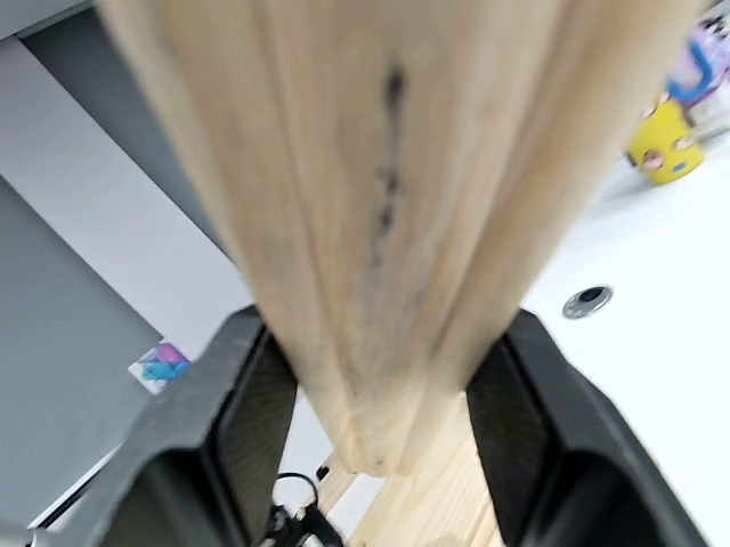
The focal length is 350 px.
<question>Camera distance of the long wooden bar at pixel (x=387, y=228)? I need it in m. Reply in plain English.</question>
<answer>The depth of the long wooden bar at pixel (x=387, y=228) is 0.051 metres.</answer>
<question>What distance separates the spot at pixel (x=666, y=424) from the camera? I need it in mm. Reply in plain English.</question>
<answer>The estimated depth of the spot at pixel (x=666, y=424) from the camera is 232 millimetres.</answer>
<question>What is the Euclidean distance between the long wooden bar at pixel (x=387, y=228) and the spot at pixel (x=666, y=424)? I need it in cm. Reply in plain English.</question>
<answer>As the crow flies, the long wooden bar at pixel (x=387, y=228) to the spot at pixel (x=666, y=424) is 28.5 centimetres.</answer>
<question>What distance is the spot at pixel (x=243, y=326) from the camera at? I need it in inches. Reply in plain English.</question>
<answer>Along the camera's viewing axis, the spot at pixel (x=243, y=326) is 2.7 inches out.</answer>
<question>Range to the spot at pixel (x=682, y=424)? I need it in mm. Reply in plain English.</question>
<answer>In this image, the depth of the spot at pixel (x=682, y=424) is roughly 224 millimetres.</answer>
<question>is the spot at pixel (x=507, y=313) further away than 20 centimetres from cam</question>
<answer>No</answer>
